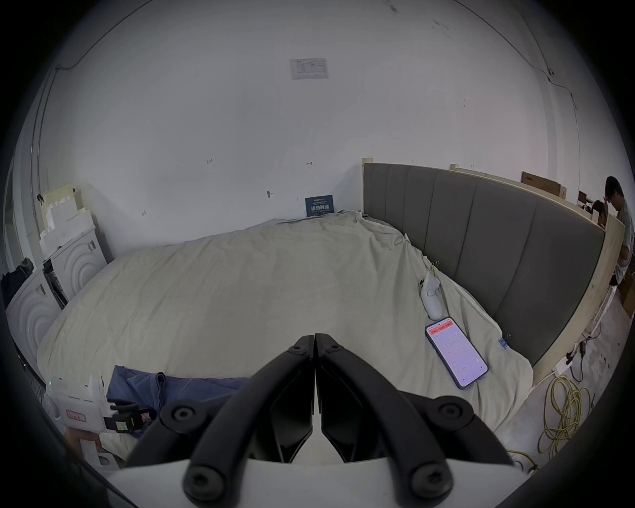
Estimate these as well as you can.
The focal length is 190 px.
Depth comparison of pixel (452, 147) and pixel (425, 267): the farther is pixel (452, 147).
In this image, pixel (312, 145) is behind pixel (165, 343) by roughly 65.8 centimetres.
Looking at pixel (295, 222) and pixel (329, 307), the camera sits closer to pixel (329, 307).
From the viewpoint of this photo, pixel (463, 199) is 36.5 centimetres away.
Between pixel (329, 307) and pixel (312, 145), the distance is 96.4 centimetres.
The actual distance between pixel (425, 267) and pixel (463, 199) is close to 22.3 centimetres.
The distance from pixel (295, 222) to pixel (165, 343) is 87.1 centimetres.
